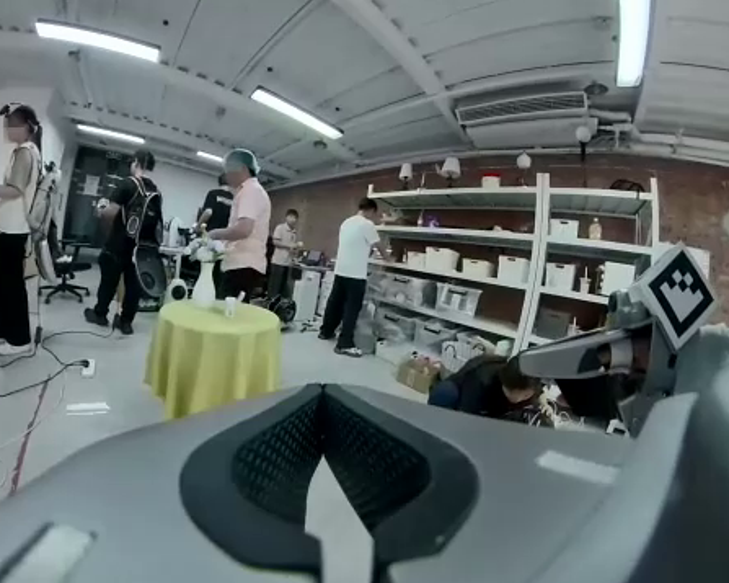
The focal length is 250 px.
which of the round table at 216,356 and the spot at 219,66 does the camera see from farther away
The spot at 219,66.
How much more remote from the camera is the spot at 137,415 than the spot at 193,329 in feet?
0.7 feet.
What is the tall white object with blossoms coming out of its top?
It is a vase of flowers.
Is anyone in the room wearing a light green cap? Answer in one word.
Yes
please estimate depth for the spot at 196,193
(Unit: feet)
14.8 feet.
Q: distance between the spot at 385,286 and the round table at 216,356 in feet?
7.3 feet.
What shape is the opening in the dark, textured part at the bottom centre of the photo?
It is a V-like, pointed opening that narrows towards the top.
